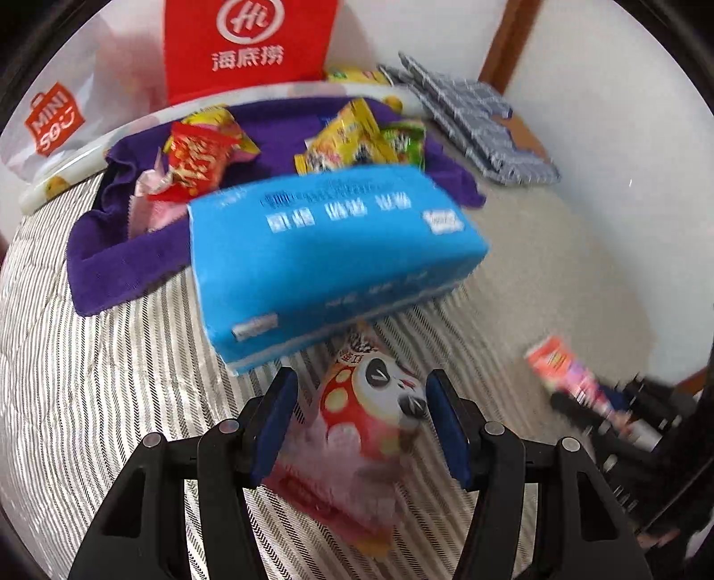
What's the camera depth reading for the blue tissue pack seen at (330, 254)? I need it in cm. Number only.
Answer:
11.6
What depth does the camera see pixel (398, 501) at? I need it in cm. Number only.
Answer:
11.8
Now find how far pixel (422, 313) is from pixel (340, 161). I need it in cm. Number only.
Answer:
12.6
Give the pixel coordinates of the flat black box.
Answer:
no flat black box visible
